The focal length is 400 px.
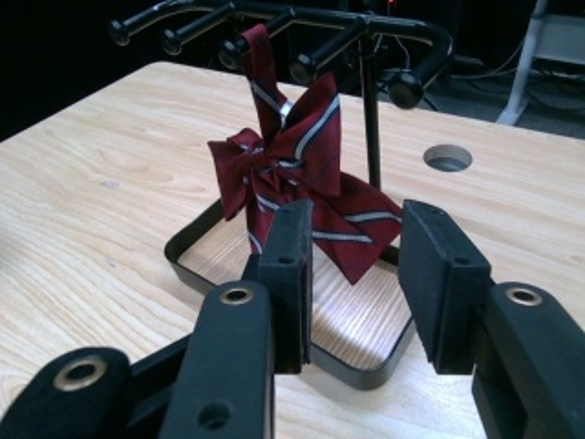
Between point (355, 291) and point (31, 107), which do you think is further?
point (31, 107)

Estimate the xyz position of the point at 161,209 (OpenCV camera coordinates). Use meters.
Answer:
(-0.130, -0.010, 0.411)

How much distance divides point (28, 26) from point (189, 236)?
80.7 cm

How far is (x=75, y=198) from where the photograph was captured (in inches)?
17.63

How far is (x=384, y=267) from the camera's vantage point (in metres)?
0.30

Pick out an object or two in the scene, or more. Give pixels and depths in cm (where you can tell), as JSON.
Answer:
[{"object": "dark red bow tie", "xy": [295, 172]}, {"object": "black rack", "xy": [368, 28], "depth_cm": 18.5}]

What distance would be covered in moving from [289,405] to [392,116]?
35.4 cm

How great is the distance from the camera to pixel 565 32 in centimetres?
126.1

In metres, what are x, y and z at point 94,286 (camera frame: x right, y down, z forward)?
(-0.167, 0.057, 0.350)

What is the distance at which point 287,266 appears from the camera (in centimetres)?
7.4

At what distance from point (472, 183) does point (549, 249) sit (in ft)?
0.31

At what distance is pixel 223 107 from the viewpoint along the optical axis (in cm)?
55.3

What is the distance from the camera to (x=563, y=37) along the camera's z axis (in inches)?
50.09

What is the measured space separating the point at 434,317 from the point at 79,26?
114.5 centimetres

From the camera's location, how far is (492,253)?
307 mm

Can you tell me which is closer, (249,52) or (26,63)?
(249,52)

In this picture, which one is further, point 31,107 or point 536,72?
point 536,72

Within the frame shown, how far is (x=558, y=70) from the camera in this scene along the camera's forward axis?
1.67 metres
